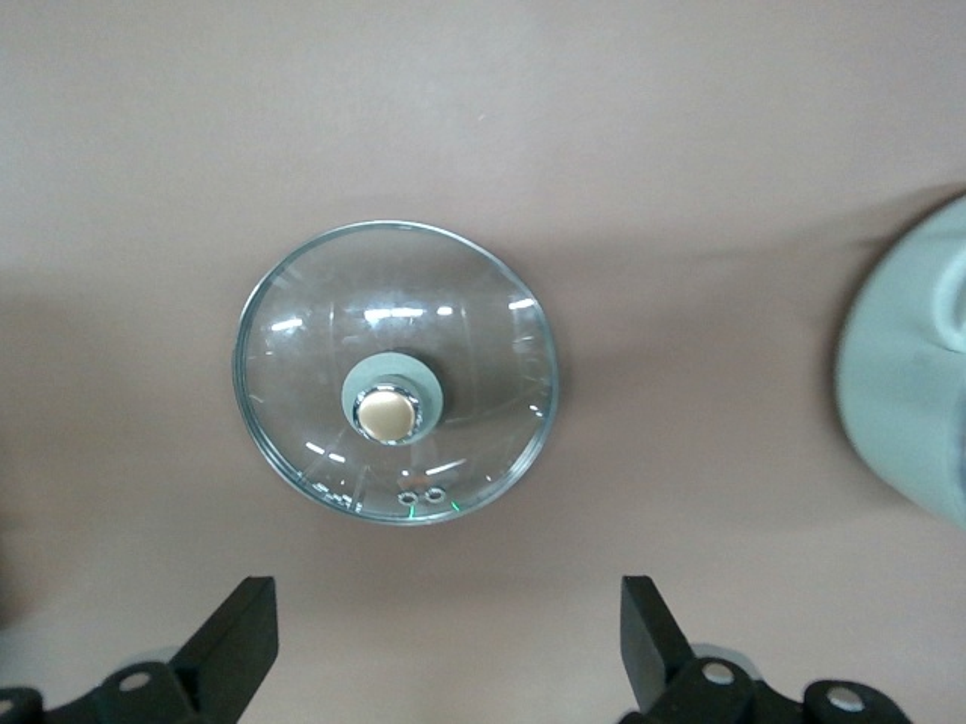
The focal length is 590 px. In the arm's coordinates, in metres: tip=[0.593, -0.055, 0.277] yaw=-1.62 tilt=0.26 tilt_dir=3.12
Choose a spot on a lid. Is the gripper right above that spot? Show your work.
Lid: at (396, 371)
Spot straight below the gripper: (469, 323)
Error right in the picture ≈ -0.051 m
Error up in the picture ≈ -0.024 m
Picture right, in the arm's axes = (cos(yaw), sin(yaw)) = (cos(-1.62), sin(-1.62)) = (-0.049, -0.999)
Picture up, in the arm's axes = (-sin(yaw), cos(yaw)) = (0.999, -0.049)
Move = error right × picture right + error up × picture up = -0.051 × (-0.049, -0.999) + (-0.024) × (0.999, -0.049) = (-0.021, 0.052) m
Target = tip + move = (0.593, -0.055) + (-0.021, 0.052) = (0.572, -0.003) m
Distance to move = √((-0.021)² + 0.052²) = 0.056 m
Lined up (within 0.02 m)? 0.056 ≥ 0.02, so no
